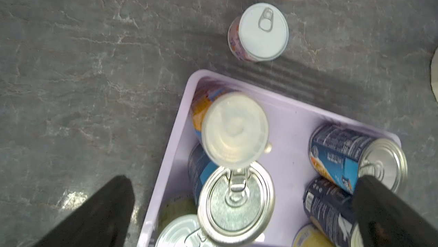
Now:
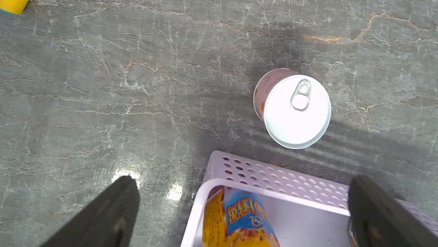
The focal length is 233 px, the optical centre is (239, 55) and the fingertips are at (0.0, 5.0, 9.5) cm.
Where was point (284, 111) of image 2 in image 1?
[254, 31]
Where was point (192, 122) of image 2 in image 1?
[176, 54]
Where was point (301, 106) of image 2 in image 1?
[266, 28]
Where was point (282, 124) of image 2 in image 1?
[253, 41]
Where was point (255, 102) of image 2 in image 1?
[229, 38]
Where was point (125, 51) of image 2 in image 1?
out of view
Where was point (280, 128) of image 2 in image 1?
[251, 44]
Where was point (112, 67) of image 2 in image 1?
[106, 1]
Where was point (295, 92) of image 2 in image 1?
[262, 16]
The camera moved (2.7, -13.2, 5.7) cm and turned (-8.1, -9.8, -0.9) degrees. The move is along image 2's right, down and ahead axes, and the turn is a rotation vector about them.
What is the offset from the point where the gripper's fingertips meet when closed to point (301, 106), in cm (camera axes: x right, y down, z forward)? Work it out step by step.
Match in image 1: (266, 28)
Lens distortion: small
Corrected for the turn = (266, 28) rotated by (8.1, 9.8, 0.9) degrees = (310, -7)
Shift in y = -7 − 106 = -113 px
Pixels from centre = -7 − 55 = -62 px
Depth = (focal length × move down − pixels from centre × move ahead) ÷ shift = (233 × (-13.2) − (-62) × 5.7) ÷ (-113) = (-3075.6 − (-353.4)) ÷ (-113) = -2722.2 ÷ (-113) = 24.1 cm
Right of the camera ≈ 6.4 cm
Down from the camera ≈ 5.0 cm
Offset = (right, down, depth) − fingertips = (6.4, 5.0, 24.1) − (0.0, 5.0, 9.5) = (6.4, 0.0, 14.6) cm
Between the fingers? no
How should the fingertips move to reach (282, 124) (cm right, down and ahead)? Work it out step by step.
Match in image 1: (253, 41)
Lens distortion: small
Corrected for the turn = (253, 41) rotated by (8.1, 9.8, 0.9) degrees = (295, 7)
Shift in y = 7 − 124 = -117 px
Pixels from centre = 7 − 55 = -48 px
Depth = (focal length × move down − pixels from centre × move ahead) ÷ shift = (233 × (-13.2) − (-48) × 5.7) ÷ (-117) = (-3075.6 − (-273.6)) ÷ (-117) = -2802 ÷ (-117) = 23.9 cm
Right of the camera ≈ 4.5 cm
Down from the camera ≈ 6.6 cm
Offset = (right, down, depth) − fingertips = (4.5, 6.6, 23.9) − (0.0, 5.0, 9.5) = (4.5, 1.6, 14.4) cm
Between the fingers? no
